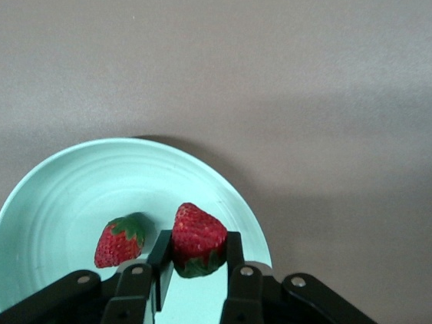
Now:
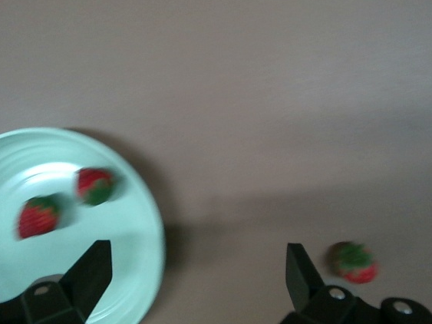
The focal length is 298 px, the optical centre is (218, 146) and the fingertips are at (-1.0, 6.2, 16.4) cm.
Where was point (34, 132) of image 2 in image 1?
[112, 142]
